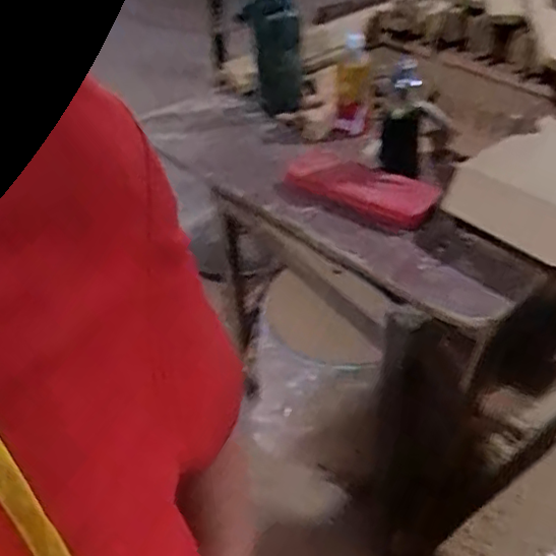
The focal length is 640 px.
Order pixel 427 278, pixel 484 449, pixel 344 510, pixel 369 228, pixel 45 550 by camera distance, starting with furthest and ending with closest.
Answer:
pixel 344 510 → pixel 484 449 → pixel 369 228 → pixel 427 278 → pixel 45 550

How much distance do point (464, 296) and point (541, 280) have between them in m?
0.116

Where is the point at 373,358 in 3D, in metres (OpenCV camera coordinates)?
(0.156, 0.131, 1.035)

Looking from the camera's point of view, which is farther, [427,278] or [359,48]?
[359,48]

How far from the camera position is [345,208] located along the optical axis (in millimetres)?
1097

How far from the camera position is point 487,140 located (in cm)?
132.5

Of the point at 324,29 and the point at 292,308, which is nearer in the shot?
the point at 292,308

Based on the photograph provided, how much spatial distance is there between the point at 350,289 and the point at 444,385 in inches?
17.83

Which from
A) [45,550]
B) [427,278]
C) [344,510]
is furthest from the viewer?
[344,510]

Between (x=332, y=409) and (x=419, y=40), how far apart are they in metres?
0.860

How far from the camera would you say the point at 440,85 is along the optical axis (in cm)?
139.8

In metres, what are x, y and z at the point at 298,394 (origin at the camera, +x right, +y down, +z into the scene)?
(0.035, 0.200, 1.083)

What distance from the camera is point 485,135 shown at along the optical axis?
1.327 meters

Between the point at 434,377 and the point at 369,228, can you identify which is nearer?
the point at 369,228

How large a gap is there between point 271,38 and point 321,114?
19.3 centimetres

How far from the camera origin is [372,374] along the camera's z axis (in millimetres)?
1040

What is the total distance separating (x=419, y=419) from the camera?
1420 millimetres

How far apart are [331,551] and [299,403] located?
23.35 inches

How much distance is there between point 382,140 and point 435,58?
0.364 m

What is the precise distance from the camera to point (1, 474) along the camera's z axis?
0.179m

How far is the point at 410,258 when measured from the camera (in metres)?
0.972

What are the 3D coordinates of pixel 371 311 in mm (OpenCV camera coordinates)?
(150, 54, 1017)

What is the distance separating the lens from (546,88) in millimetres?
1225
